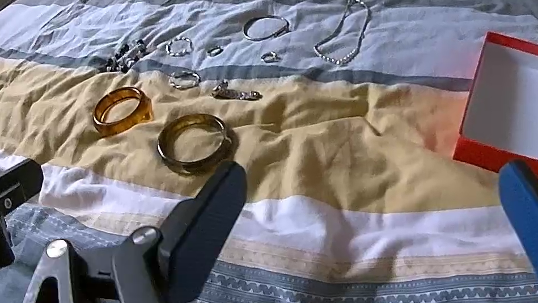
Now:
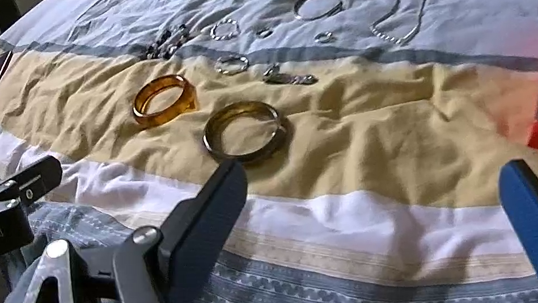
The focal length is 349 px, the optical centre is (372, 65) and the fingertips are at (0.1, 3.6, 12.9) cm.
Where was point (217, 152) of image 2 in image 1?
[170, 160]
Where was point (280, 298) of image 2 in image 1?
[226, 290]
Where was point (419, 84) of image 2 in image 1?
[354, 102]
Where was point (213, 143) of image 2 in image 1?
[166, 151]
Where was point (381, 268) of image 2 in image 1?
[314, 264]
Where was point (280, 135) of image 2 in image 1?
[226, 145]
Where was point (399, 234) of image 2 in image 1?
[331, 235]
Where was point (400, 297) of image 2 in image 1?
[332, 292]
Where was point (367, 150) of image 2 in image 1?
[303, 160]
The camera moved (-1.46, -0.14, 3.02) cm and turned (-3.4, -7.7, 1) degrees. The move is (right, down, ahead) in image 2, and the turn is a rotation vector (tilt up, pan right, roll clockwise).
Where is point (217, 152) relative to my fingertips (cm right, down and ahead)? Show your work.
In image 1: (170, 160)
Lens distortion: too large to triangulate
Depth ~ 26.8 cm
Right of the camera ~ -13.1 cm
Down from the camera ~ 7.4 cm
Offset = (right, down, depth) - fingertips = (-13.1, 7.4, 26.8) - (0.1, 3.6, 12.9) = (-13.2, 3.8, 13.9) cm
Between the fingers? no
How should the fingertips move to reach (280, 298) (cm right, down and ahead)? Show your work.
In image 1: (226, 290)
Lens distortion: too large to triangulate
Depth ~ 18.0 cm
Right of the camera ~ -5.8 cm
Down from the camera ~ 14.7 cm
Offset = (right, down, depth) - fingertips = (-5.8, 14.7, 18.0) - (0.1, 3.6, 12.9) = (-5.9, 11.1, 5.1) cm
Between the fingers? no
